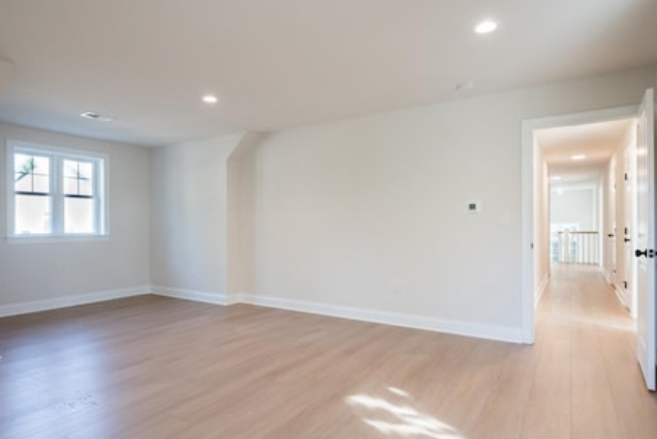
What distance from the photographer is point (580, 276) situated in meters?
8.39

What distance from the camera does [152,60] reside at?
294 centimetres

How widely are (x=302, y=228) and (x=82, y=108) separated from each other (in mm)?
2914

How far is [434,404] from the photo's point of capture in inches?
97.7

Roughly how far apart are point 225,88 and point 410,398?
3.03 metres

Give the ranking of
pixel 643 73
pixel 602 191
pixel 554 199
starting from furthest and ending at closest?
pixel 554 199, pixel 602 191, pixel 643 73

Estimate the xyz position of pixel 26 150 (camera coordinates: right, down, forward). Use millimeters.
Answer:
(-4048, -915, 4894)

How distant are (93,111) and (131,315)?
2513 mm

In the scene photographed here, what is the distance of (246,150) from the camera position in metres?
5.55

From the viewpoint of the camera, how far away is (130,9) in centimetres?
223

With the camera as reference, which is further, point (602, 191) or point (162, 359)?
point (602, 191)

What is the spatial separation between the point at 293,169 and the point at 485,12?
318 cm

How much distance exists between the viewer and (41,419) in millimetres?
2159

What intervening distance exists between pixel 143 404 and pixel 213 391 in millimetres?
447

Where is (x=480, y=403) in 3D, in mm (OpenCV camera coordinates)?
(952, 1170, 2518)

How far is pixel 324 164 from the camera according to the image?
495 cm

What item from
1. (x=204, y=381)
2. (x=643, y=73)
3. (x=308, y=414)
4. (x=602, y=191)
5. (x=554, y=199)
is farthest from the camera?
(x=554, y=199)

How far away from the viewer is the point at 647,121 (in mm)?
2835

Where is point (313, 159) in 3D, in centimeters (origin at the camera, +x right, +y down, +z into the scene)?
(-21, -77, 504)

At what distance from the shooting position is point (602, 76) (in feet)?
11.6

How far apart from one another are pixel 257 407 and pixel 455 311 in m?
2.48

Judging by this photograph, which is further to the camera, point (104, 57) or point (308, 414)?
point (104, 57)

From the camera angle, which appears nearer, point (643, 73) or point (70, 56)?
point (70, 56)
